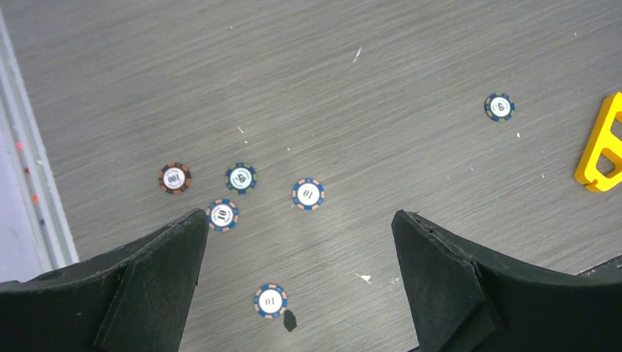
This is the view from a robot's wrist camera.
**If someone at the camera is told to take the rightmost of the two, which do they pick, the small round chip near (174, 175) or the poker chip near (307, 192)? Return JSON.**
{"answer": "the poker chip"}

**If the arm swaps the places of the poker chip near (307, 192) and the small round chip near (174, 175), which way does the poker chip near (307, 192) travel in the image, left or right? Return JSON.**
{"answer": "left"}

